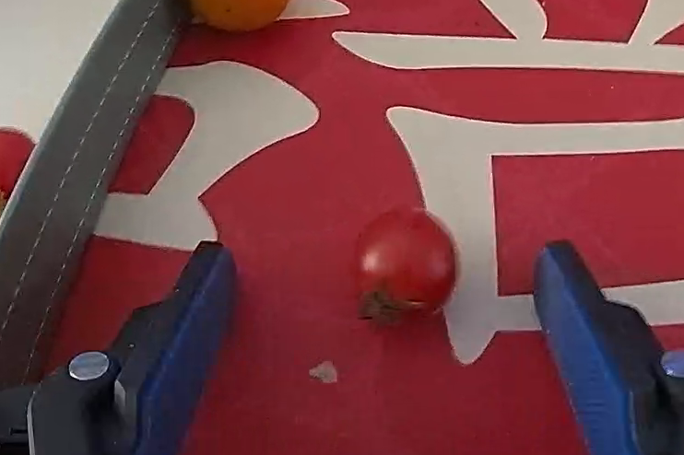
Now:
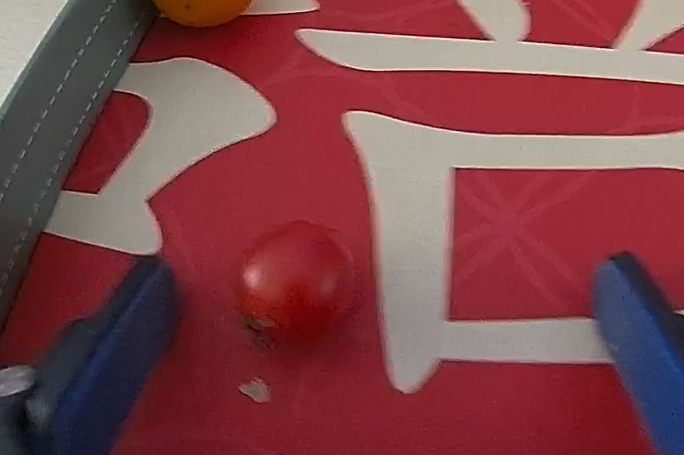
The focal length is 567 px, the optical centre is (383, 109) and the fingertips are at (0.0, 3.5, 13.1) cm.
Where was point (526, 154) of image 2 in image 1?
[557, 141]
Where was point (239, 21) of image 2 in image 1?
[274, 25]
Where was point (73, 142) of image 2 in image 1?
[119, 144]
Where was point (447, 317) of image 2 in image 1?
[499, 292]
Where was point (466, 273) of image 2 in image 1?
[513, 251]
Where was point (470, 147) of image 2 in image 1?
[505, 137]
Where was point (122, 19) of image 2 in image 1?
[161, 25]
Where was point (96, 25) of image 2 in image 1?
[139, 30]
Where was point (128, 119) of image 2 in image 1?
[171, 121]
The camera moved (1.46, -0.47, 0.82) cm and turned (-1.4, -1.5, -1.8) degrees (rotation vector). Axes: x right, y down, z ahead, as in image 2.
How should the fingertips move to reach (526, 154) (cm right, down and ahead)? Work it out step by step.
Same point in image 1: (557, 141)
Lens distortion: small
Corrected for the turn = (557, 141) rotated by (1.4, 1.5, 1.8) degrees = (572, 133)
Parallax in x = 572 - 526 = 46 px
Pixels from centre = 572 - 383 = 189 px
Depth = (focal length · move right - pixels from centre · move ahead) / parallax = (567 · 1.46 - 189 · 0.82) / 46 = (827.82 - 154.98) / 46 = 672.84 / 46 = 14.6 cm
Right of the camera = (x - centre x) · depth / focal length = (526 - 383) · 14.6 / 567 = 3.7 cm
Down from the camera = (y - centre y) · depth / focal length = (154 - 109) · 14.6 / 567 = 1.2 cm
From the fingertips = (right, down, depth) - fingertips = (3.7, 1.2, 14.6) - (0.0, 3.5, 13.1) = (3.7, -2.3, 1.5) cm
Is that point where the fingertips would close? no
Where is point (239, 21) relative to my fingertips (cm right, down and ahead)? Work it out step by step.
Same point in image 1: (274, 25)
Lens distortion: small
Corrected for the turn = (274, 25) rotated by (1.4, 1.5, 1.8) degrees = (292, 8)
Parallax in x = 292 - 239 = 53 px
Pixels from centre = 292 - 383 = -91 px
Depth = (focal length · move right - pixels from centre · move ahead) / parallax = (567 · 1.46 - (-91) · 0.82) / 53 = (827.82 - (-74.62)) / 53 = 902.44 / 53 = 17.0 cm
Right of the camera ≈ -4.5 cm
Down from the camera ≈ -2.7 cm
From the fingertips = (right, down, depth) - fingertips = (-4.5, -2.7, 17.0) - (0.0, 3.5, 13.1) = (-4.5, -6.2, 3.9) cm
Is that point where the fingertips would close? no
